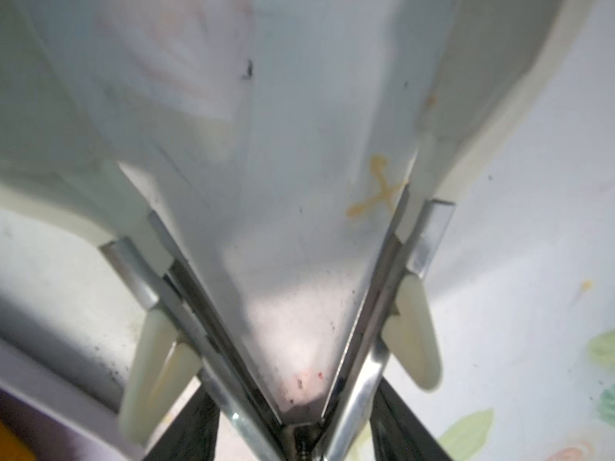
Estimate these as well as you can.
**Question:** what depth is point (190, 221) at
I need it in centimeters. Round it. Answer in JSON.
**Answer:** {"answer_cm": 8}

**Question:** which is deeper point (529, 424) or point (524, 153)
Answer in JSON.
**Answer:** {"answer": "point (529, 424)"}

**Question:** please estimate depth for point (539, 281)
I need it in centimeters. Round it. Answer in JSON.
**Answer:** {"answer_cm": 11}

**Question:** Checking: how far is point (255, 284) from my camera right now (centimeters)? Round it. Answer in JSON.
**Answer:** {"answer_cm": 9}

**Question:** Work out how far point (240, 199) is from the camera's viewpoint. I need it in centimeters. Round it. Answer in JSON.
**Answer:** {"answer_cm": 8}

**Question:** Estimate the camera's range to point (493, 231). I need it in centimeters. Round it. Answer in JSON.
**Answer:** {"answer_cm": 9}

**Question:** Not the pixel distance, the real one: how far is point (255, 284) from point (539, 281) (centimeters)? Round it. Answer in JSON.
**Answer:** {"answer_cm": 11}

